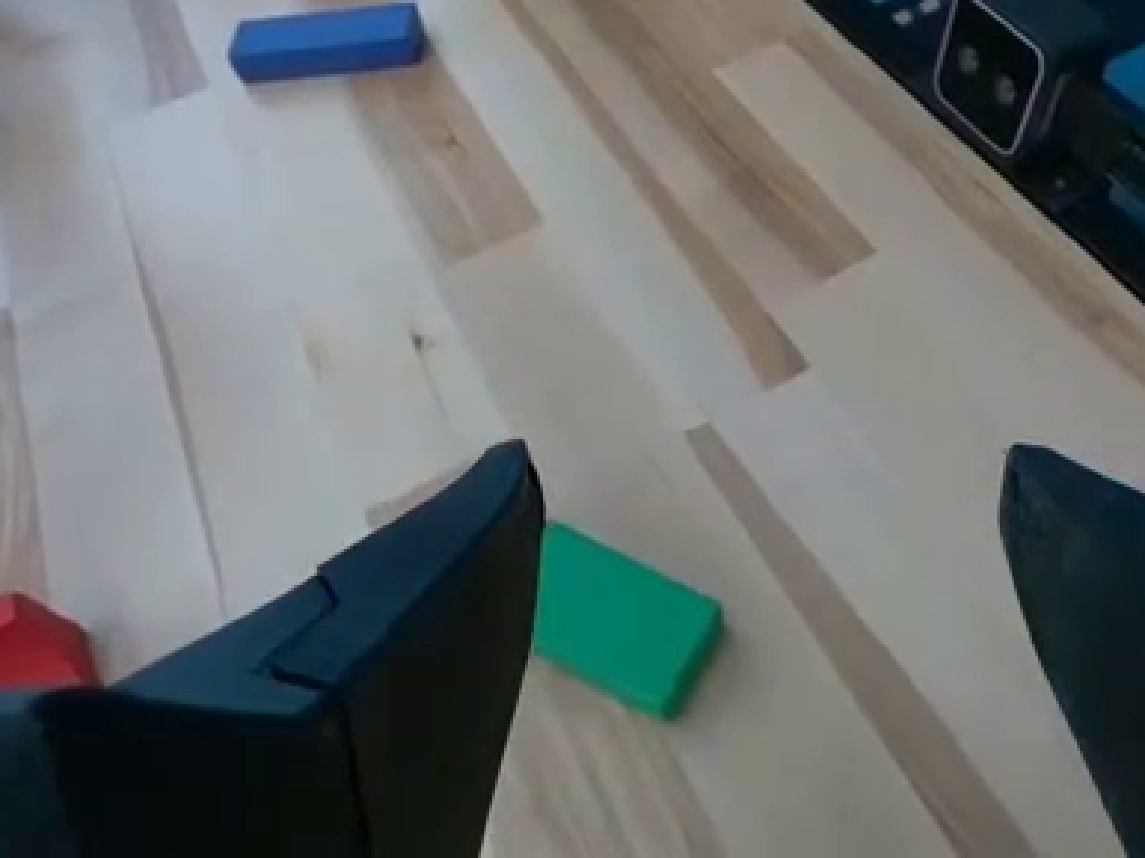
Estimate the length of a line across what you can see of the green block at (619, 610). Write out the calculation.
Actual size ≈ 3.1 cm
Endpoints: (584, 680), (643, 563)
Apparent size = √((643 - 584)² + (680 - 563)²) = 131 px
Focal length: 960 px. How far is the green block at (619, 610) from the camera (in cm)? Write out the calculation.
Depth = focal length × actual size / apparent size = 960 × 3.1 / 131 = 22.7 cm
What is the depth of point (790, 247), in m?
0.315
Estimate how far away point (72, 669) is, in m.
0.241
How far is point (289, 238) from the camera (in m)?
0.340
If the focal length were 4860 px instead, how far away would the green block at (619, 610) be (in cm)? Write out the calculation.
Depth = focal length × actual size / apparent size = 4860 × 3.1 / 131 = 115.0 cm
